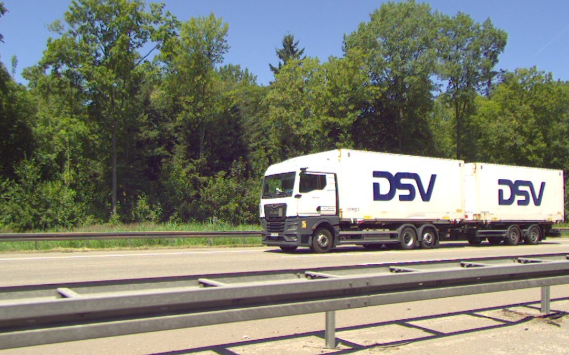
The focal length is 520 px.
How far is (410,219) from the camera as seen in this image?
25.7 metres

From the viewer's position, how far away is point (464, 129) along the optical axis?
6846 centimetres

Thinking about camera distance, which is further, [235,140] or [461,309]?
[235,140]

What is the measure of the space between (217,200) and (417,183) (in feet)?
78.8

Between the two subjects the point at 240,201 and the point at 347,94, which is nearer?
the point at 240,201

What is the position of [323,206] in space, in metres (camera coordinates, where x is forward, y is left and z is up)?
(20.53, -1.49, -1.09)

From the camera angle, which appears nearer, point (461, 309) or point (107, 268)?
point (461, 309)

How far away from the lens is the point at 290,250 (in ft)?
62.4

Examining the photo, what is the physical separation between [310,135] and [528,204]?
42181 millimetres

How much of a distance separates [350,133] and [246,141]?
55.5 ft

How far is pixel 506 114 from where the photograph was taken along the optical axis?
244 feet

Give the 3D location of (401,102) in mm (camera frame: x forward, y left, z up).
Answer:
(70428, -15179, 9419)

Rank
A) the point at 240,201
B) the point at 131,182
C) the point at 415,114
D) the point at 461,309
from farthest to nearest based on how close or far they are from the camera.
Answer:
the point at 415,114, the point at 240,201, the point at 131,182, the point at 461,309

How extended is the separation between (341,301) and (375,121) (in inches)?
2520

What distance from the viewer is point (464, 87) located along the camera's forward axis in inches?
2498

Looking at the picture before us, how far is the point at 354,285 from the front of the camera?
203 inches

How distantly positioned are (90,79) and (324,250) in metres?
23.8

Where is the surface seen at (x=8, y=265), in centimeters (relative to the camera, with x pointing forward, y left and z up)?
(1281, 723, -220)

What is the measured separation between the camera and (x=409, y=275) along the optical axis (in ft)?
18.2

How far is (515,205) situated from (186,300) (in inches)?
1074

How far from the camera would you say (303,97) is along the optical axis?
6457cm

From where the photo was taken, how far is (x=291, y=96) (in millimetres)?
55248

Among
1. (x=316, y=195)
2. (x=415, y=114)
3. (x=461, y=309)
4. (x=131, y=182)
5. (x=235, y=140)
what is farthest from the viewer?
(x=415, y=114)
